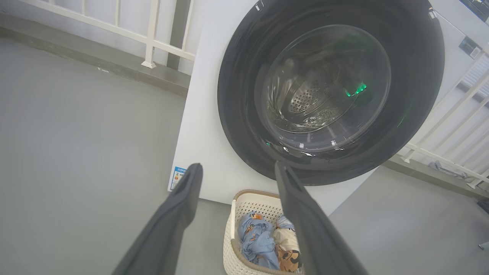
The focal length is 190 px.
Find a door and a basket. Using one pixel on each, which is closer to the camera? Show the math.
Door: pixel (237, 126), depth ≈ 43.1 cm
Basket: pixel (244, 198), depth ≈ 56.6 cm
Compare the depths: 43.1 < 56.6
Answer: door
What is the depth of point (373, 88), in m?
0.438
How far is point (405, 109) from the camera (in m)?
0.414
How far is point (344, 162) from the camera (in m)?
0.492
